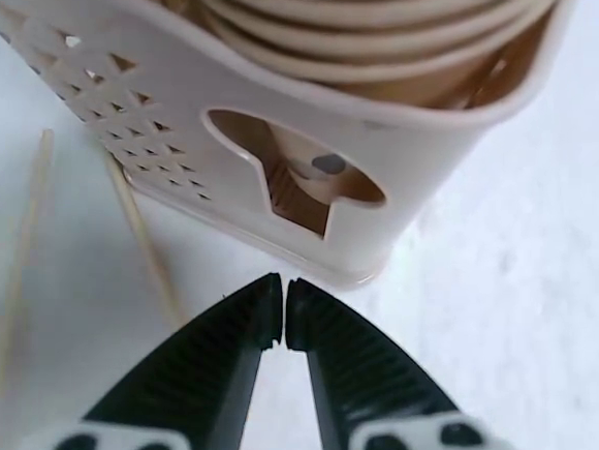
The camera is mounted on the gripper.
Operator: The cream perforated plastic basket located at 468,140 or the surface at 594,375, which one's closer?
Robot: The cream perforated plastic basket located at 468,140
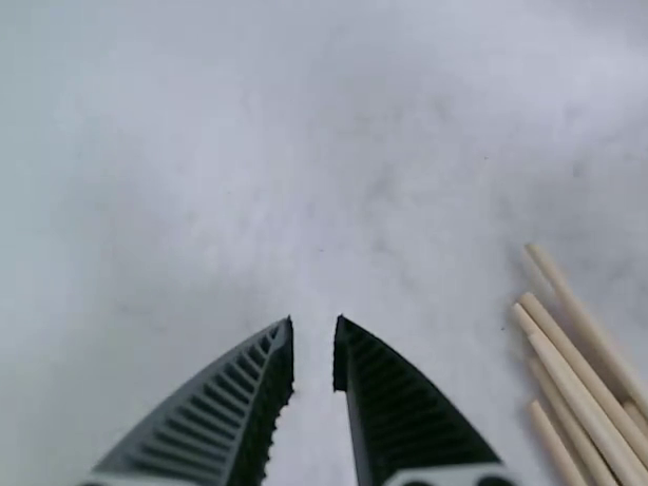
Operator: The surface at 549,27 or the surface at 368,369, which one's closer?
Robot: The surface at 368,369
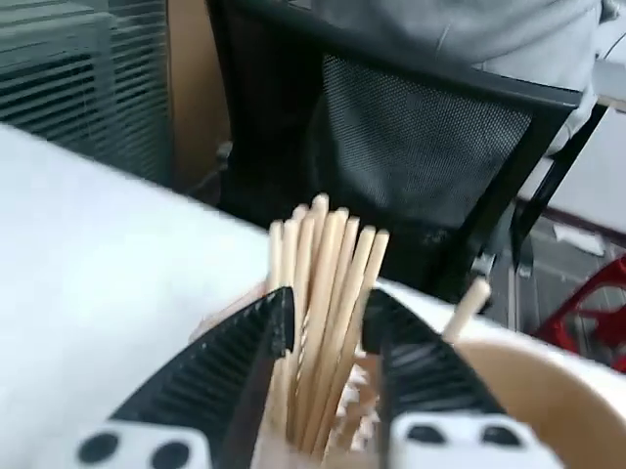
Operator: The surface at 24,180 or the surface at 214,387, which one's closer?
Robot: The surface at 214,387
